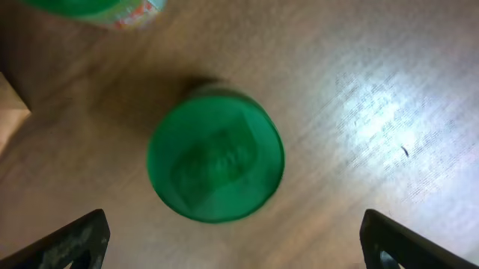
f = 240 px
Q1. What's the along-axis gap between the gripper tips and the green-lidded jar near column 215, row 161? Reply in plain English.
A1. 2.7 cm ahead.

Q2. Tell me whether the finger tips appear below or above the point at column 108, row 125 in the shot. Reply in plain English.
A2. In the shot, the finger tips are below the point at column 108, row 125.

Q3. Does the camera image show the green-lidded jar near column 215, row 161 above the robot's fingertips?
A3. Yes.

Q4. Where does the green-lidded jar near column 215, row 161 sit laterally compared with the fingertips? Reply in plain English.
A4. Something like 1.0 cm left.

